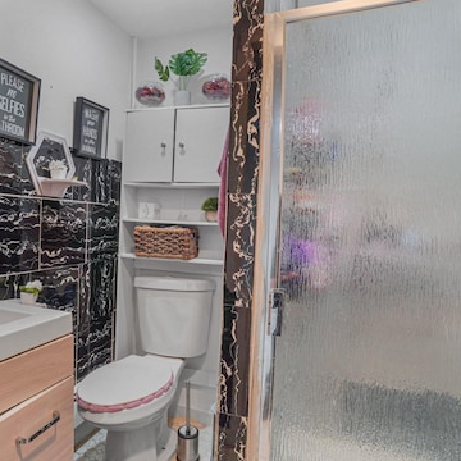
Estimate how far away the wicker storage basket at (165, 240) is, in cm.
221.7
